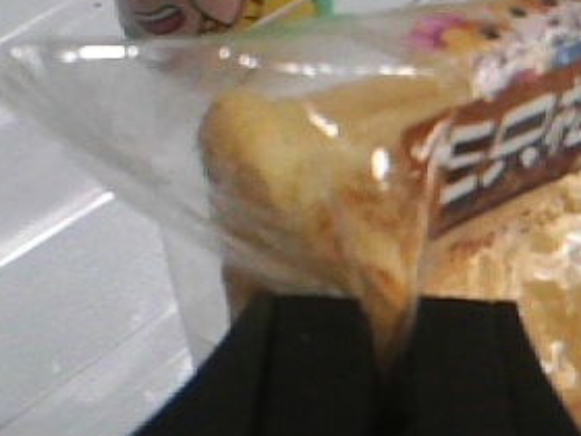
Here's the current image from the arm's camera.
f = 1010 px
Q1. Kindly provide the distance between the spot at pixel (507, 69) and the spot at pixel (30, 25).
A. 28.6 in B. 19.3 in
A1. B. 19.3 in

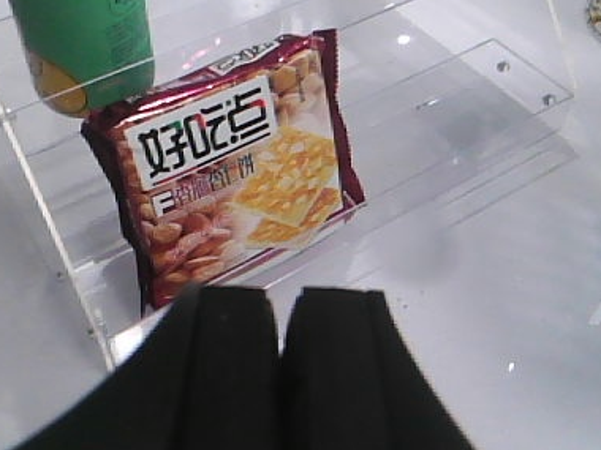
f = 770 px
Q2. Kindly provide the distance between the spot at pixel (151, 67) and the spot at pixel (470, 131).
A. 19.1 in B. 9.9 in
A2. B. 9.9 in

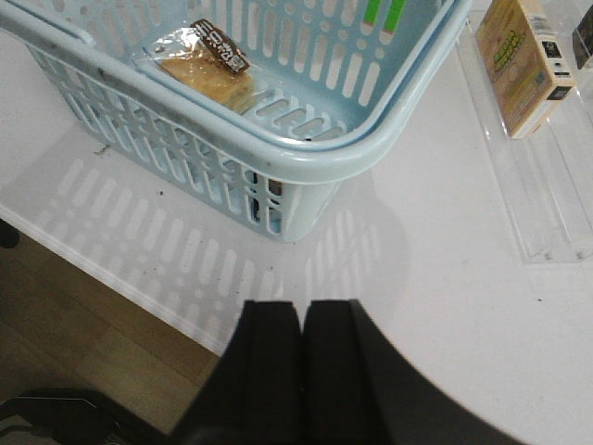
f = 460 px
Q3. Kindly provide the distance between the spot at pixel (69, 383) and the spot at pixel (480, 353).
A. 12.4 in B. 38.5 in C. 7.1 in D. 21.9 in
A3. B. 38.5 in

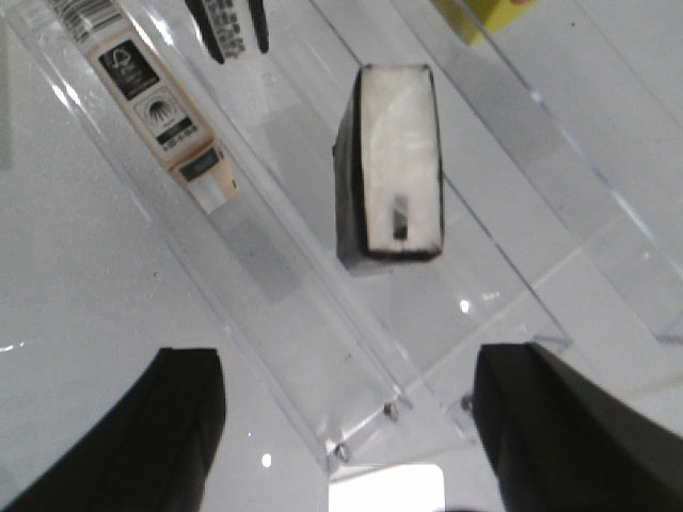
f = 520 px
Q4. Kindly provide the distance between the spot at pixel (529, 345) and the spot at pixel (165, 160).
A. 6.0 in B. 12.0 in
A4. A. 6.0 in

